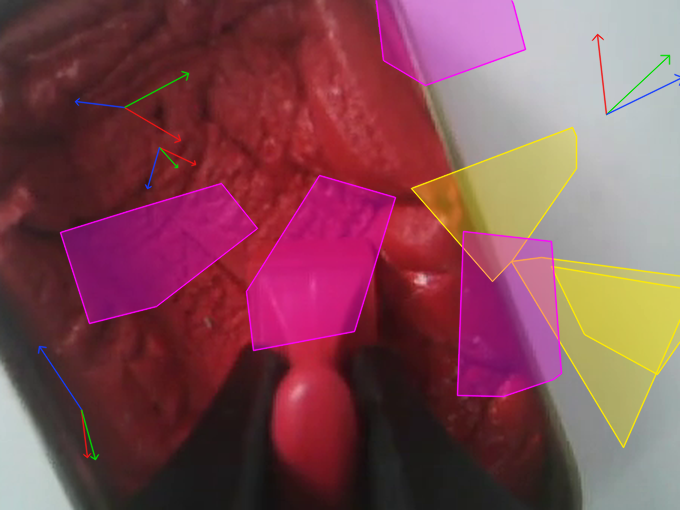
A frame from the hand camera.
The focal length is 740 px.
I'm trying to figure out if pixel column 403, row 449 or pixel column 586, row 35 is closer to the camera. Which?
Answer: pixel column 403, row 449
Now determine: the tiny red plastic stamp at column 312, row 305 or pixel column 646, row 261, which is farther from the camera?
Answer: pixel column 646, row 261
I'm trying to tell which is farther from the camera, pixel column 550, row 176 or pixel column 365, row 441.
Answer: pixel column 550, row 176
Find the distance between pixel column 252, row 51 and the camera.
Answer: roughly 11.7 cm
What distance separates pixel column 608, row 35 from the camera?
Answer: roughly 13.4 cm
